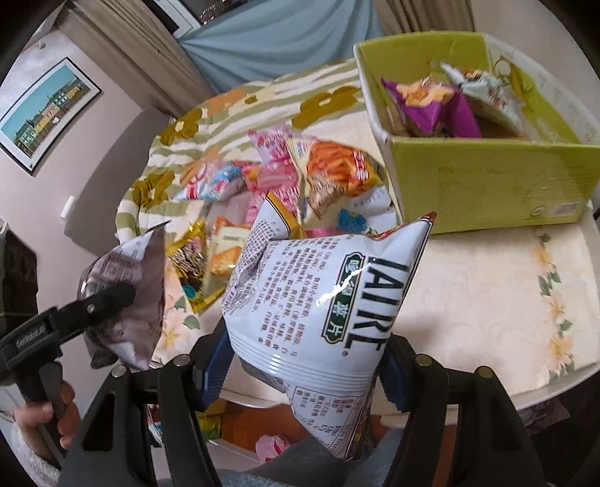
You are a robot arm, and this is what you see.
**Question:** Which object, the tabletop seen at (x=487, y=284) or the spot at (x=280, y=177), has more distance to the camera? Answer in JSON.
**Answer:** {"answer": "spot at (x=280, y=177)"}

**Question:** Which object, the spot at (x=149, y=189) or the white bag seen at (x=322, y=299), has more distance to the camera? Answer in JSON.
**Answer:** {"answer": "spot at (x=149, y=189)"}

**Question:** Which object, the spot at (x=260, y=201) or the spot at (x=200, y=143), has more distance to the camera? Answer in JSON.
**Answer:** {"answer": "spot at (x=200, y=143)"}

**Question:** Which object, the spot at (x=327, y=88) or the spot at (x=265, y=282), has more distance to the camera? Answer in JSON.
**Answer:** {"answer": "spot at (x=327, y=88)"}

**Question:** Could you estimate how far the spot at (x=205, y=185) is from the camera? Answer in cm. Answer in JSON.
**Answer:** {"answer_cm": 34.9}

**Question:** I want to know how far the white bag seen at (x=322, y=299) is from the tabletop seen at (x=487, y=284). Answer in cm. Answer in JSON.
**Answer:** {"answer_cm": 18.7}

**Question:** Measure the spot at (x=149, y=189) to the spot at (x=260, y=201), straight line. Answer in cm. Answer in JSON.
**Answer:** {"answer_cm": 98.9}

